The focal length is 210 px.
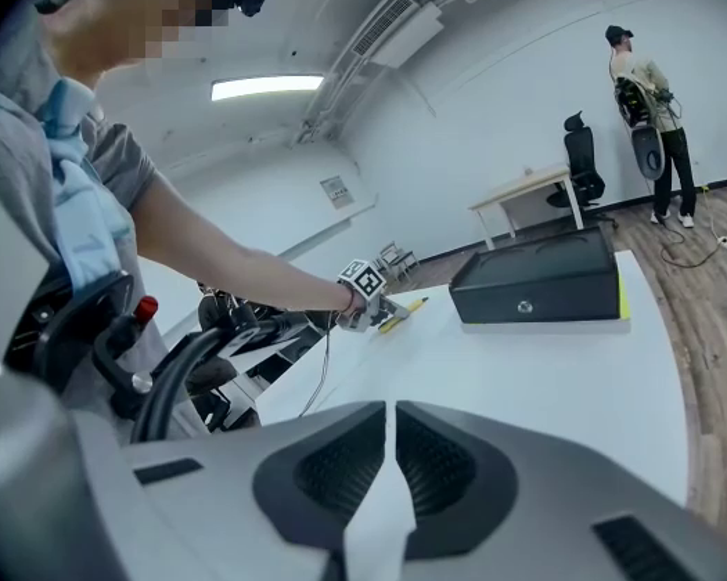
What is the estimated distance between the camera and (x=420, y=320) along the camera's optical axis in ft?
1.608

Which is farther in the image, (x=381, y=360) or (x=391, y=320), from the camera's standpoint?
(x=391, y=320)

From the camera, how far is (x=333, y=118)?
9.697ft

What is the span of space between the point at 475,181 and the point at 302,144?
2775 millimetres

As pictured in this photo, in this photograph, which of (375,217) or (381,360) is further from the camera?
(375,217)

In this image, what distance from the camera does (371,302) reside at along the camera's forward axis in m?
0.475

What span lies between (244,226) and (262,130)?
1.347 m

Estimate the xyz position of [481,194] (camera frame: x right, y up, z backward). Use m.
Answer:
(1.547, 1.317, -2.421)

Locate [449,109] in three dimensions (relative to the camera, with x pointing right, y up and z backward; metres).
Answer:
(1.016, 2.318, -2.059)

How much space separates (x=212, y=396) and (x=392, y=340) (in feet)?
8.409

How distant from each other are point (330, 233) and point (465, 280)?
3.102 meters

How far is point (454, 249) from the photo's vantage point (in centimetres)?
316.7

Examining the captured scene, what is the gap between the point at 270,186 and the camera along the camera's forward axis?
9.096ft

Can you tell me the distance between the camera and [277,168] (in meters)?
2.849

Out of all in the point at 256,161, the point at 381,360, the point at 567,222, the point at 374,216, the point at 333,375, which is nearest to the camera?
the point at 381,360

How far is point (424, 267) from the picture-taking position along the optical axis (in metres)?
3.378

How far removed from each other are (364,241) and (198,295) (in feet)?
8.324

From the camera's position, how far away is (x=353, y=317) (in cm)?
48.5

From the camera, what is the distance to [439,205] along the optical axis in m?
2.925

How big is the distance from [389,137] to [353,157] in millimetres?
851

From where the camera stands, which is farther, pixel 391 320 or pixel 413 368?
pixel 391 320

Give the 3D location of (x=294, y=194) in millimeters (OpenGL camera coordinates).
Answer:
(-1047, 1427, -2958)

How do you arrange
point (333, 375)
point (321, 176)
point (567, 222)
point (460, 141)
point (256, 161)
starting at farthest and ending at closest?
point (321, 176)
point (256, 161)
point (460, 141)
point (567, 222)
point (333, 375)
